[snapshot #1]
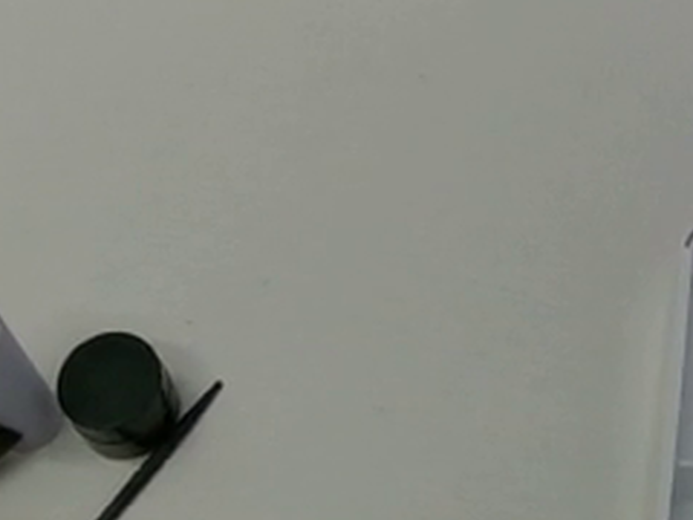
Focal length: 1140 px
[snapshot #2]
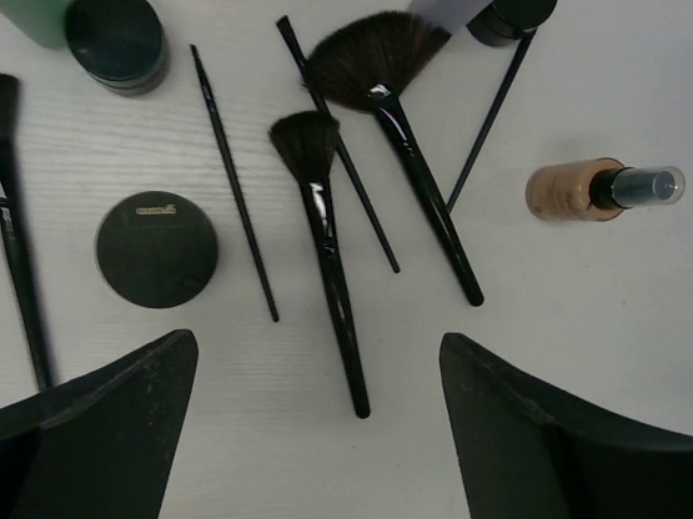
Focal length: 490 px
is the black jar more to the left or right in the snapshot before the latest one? left
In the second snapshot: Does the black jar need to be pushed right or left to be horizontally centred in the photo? right
